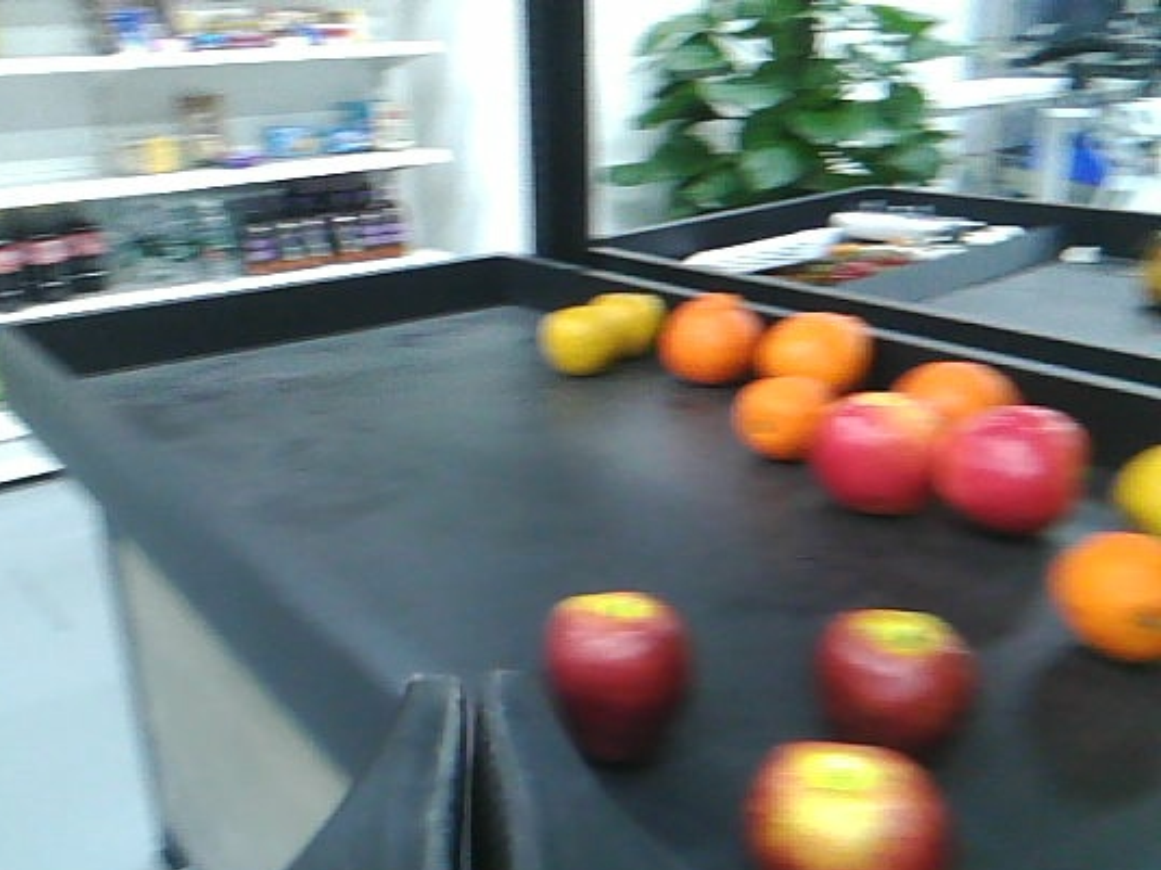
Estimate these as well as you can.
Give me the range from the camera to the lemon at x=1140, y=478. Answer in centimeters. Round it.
74 centimeters

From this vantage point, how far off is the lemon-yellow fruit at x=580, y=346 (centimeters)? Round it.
118 centimeters

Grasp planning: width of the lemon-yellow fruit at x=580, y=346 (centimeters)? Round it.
9 centimeters

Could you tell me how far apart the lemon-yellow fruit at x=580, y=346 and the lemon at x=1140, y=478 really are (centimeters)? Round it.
57 centimeters

